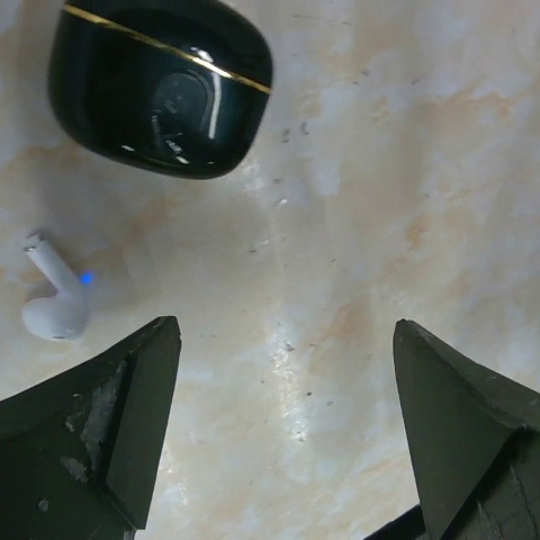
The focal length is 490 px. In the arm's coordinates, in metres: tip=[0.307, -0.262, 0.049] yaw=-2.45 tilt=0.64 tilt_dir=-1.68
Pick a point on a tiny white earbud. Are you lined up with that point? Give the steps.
Tiny white earbud: at (57, 314)
Spot straight below the gripper: (238, 288)
Gap right in the picture ≈ -0.059 m
Gap up in the picture ≈ 0.005 m, after correcting for the viewing angle (in raw pixels, the point is below the landing spot)
Picture right, in the arm's axes = (cos(yaw), sin(yaw)) = (cos(-2.45), sin(-2.45)) = (-0.770, -0.638)
Picture up, in the arm's axes = (-sin(yaw), cos(yaw)) = (0.638, -0.770)
Move = gap right · picture right + gap up · picture up = -0.059 · (-0.770, -0.638) + 0.005 · (0.638, -0.770) = (0.049, 0.034) m
Goal = tip + move = (0.307, -0.262) + (0.049, 0.034) = (0.356, -0.228) m
Length of the move = √(0.049² + 0.034²) = 0.060 m
Lined up (within 0.02 m)? 0.060 ≥ 0.02, so no
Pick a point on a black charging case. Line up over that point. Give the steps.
Black charging case: at (160, 66)
Spot straight below the gripper: (238, 288)
Gap right in the picture ≈ -0.028 m
Gap up in the picture ≈ 0.075 m
Picture right, in the arm's axes = (cos(yaw), sin(yaw)) = (cos(-2.45), sin(-2.45)) = (-0.770, -0.638)
Picture up, in the arm's axes = (-sin(yaw), cos(yaw)) = (0.638, -0.770)
Move = gap right · picture right + gap up · picture up = -0.028 · (-0.770, -0.638) + 0.075 · (0.638, -0.770) = (0.069, -0.040) m
Goal = tip + move = (0.307, -0.262) + (0.069, -0.040) = (0.376, -0.302) m
Length of the move = √(0.069² + (-0.040)²) = 0.080 m
Lined up before moving (within 0.02 m)? 0.080 ≥ 0.02, so no
